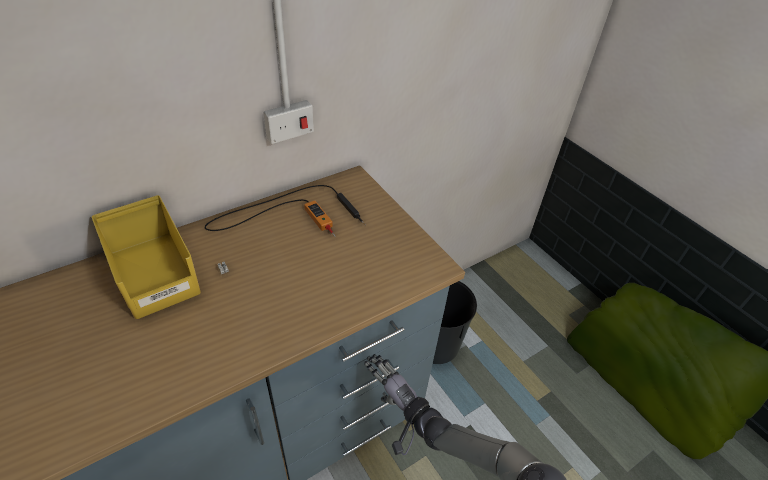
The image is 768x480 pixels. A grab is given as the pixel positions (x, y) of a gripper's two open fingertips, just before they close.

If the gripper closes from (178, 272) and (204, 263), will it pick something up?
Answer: Yes

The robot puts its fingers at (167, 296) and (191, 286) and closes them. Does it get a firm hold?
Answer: No

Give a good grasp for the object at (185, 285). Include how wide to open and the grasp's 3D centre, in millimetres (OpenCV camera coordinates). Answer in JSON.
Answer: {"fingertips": [[110, 299], [138, 287]], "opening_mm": 55, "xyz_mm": [-525, 108, 1031]}

